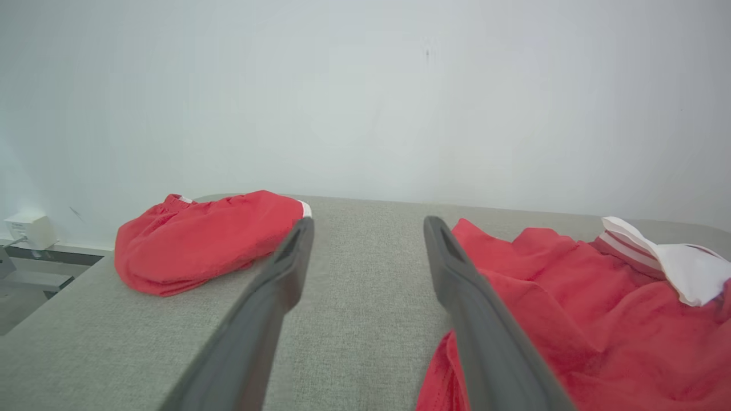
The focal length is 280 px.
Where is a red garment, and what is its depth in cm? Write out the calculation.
Location: (194, 240)
Edges: (115, 267), (291, 198)
Span in pixels = √((291 − 115)² + (267 − 198)²) = 189 px
Physical span ≈ 18.8 cm
Distance from the camera = focal length × physical span / span in pixels = 280 × 18.8 / 189 = 27.9 cm
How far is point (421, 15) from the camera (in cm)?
50.3
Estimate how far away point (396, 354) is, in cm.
21.8
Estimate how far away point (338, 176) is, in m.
0.64
